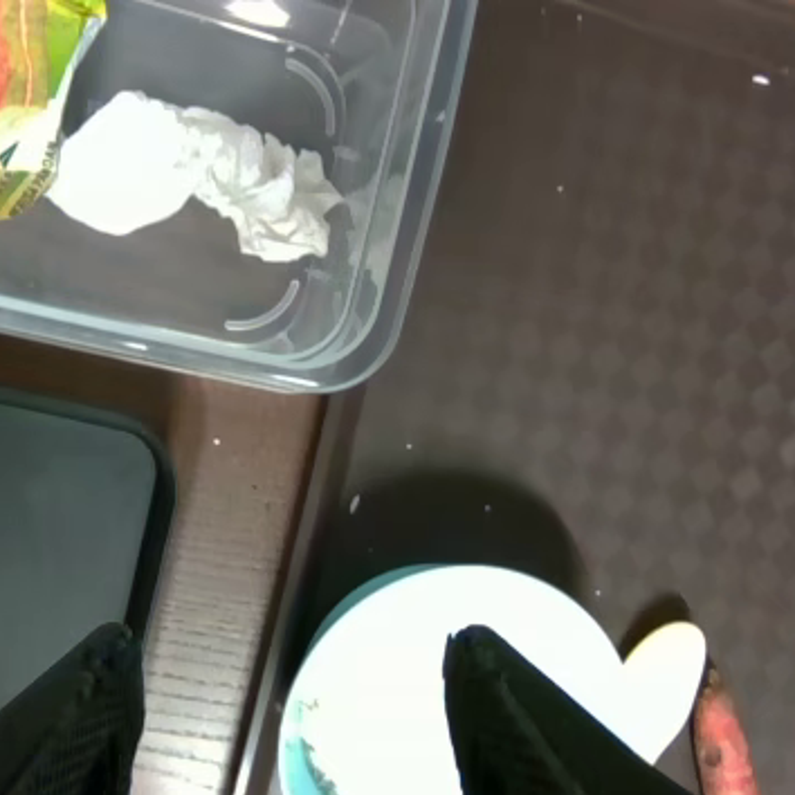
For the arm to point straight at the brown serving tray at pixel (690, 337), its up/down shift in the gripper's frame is 32mm down.
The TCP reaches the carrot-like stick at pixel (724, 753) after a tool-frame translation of 172mm to the right, 176mm down and 125mm forward.
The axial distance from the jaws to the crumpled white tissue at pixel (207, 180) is 180mm.
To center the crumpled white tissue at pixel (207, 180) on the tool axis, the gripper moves 27mm to the left and 33mm up.
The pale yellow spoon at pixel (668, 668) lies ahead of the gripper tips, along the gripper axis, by 144mm.
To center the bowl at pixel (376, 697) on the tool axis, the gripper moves 33mm to the right and 146mm down.
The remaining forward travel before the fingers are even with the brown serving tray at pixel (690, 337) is 204mm.
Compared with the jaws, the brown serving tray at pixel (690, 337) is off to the right.
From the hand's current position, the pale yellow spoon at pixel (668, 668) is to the right.
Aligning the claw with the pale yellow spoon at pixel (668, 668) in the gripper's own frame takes 152mm to the right and 150mm down.
